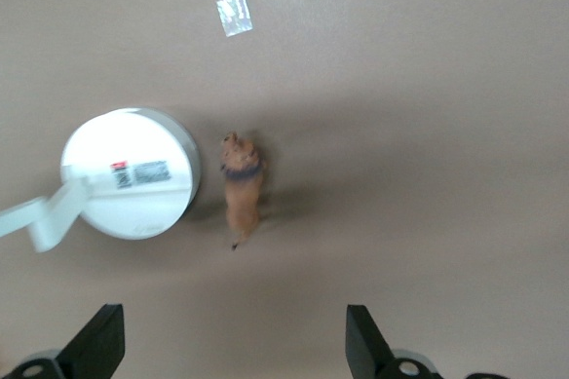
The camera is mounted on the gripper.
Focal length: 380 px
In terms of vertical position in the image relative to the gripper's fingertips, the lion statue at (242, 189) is further up.
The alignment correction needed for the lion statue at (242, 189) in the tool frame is 0.2 inches left and 1.4 inches up.
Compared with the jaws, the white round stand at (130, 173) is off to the left.
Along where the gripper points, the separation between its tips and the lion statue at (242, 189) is 5.7 inches.
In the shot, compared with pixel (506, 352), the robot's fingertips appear higher.
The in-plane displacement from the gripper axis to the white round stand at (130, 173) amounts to 4.3 inches left and 1.7 inches up.
